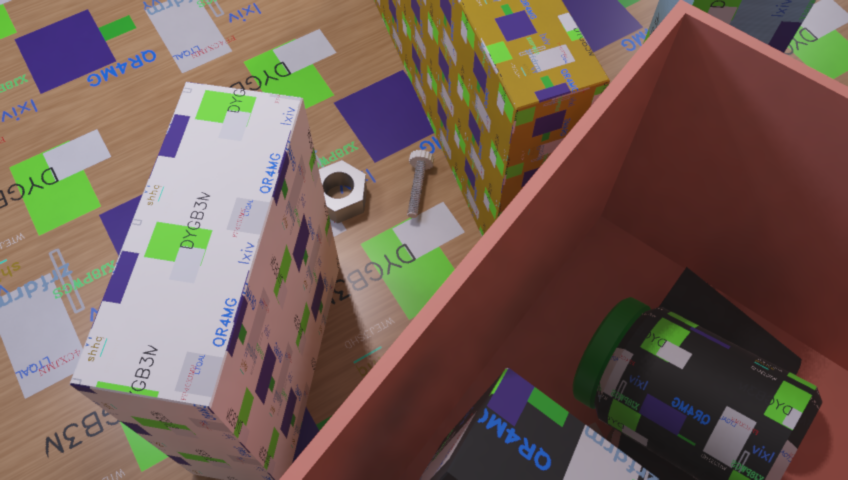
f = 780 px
(1) Find out if the nut at [348, 179] is farther than 0.3 m from the camera
Solution: Yes.
(2) What's the range from the camera to the bolt at [420, 166] in meters? Number only.
Solution: 0.608
(3) How far is the spot at [499, 138] from me, looking through this camera in meters? Number only.
Solution: 0.470
(4) Measure the bolt at [420, 166] to the box at [219, 289], straight line. Use meters. Number only.
Solution: 0.281
(5) How far does the camera sit from the jar at [693, 395] in meters? Number only.
Solution: 0.412
(6) Camera distance of the box at [219, 289] in meters? Number only.
Solution: 0.354
